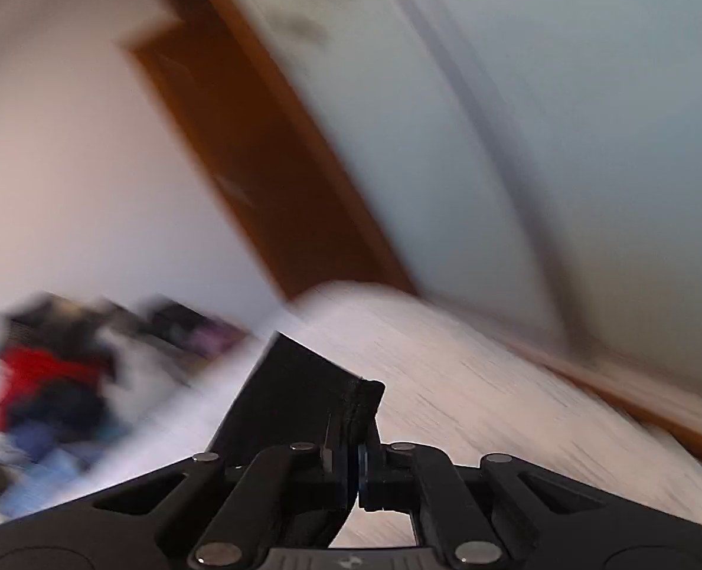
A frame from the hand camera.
Estimate the real-world distance between point 465,207 and point 366,7. -> About 0.52 m
Where along the depth axis is point 118,339, counting from the camera? -> About 2.04 m
From this vantage point, how far off is point 68,459? -> About 0.97 m
Can you tell how much farther the camera is from point 130,277 than from point 465,207? -> About 1.33 m
So how far away from us is point 317,257 in this picture? -> About 2.62 m
I need to know which of point 366,7 and point 148,288 is farther from the camera. -> Point 148,288
